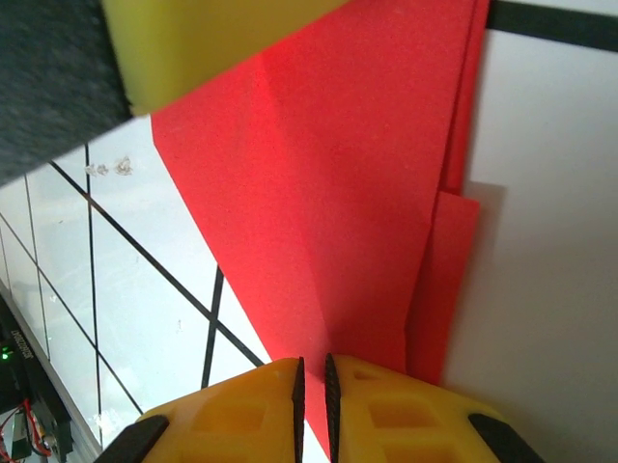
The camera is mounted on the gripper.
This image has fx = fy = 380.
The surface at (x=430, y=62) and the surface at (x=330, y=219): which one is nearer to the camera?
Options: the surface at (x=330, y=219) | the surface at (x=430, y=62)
the surface at (x=430, y=62)
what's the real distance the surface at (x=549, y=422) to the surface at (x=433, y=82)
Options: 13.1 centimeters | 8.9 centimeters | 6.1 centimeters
6.1 centimeters
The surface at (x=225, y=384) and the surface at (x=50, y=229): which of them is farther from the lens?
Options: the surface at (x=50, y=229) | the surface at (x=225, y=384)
the surface at (x=50, y=229)
